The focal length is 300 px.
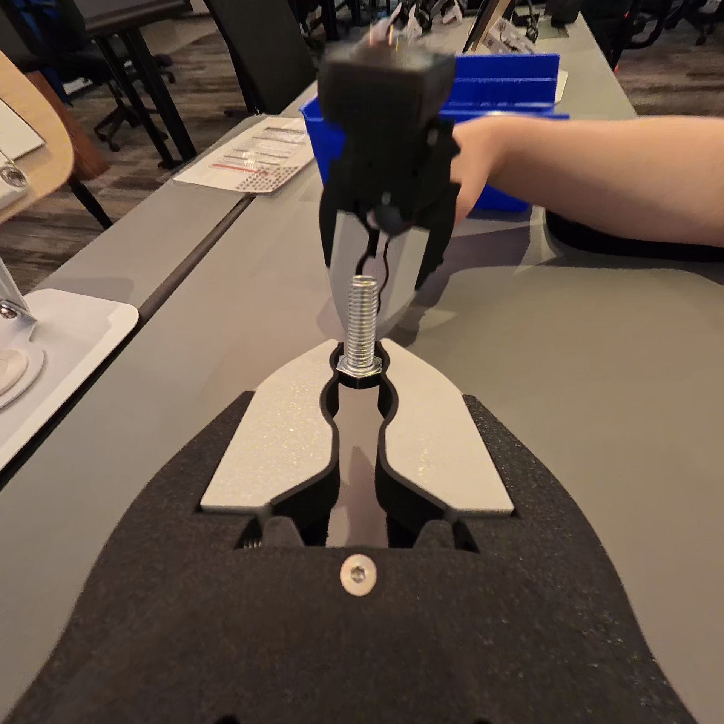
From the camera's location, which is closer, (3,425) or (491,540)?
(491,540)

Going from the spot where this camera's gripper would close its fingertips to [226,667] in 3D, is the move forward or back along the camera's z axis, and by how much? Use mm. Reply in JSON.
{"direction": "back", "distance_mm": 104}

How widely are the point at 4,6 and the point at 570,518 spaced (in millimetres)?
1168

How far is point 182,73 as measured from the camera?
379.4 cm

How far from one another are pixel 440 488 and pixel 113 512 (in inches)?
9.67

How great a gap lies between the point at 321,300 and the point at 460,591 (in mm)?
287

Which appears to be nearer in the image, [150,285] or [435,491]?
[435,491]

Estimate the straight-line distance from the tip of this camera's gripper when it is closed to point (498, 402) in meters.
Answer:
0.14

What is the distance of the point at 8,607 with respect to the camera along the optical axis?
18.1 cm

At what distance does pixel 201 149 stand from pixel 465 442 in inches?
124.39

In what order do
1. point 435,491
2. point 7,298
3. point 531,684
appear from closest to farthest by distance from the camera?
1. point 531,684
2. point 435,491
3. point 7,298

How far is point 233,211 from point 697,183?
489 millimetres

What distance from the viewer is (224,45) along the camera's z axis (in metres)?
4.48

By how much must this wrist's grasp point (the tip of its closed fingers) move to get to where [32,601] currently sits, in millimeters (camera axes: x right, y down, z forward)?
(-196, 151, 37)

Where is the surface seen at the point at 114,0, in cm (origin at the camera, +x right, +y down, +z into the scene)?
(-44.3, -64.7, 54.4)

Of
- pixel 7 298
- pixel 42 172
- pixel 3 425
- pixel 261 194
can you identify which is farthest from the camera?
pixel 261 194

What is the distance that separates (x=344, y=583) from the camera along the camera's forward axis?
49mm

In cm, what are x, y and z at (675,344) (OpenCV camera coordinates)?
(25.8, -1.5, 25.0)

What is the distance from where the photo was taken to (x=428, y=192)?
0.19 m

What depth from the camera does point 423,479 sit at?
6.9 centimetres

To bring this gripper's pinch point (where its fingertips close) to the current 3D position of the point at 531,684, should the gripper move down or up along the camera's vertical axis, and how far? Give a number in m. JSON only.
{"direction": "down", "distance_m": 0.049}

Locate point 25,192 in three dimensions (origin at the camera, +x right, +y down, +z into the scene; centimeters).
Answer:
(-22.6, -11.4, 20.4)

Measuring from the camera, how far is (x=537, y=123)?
24.7 cm

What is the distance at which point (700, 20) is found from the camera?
2.88 metres

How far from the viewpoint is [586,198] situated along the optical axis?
266mm

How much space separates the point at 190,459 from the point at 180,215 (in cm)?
47.9

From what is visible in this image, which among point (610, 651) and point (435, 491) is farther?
point (435, 491)
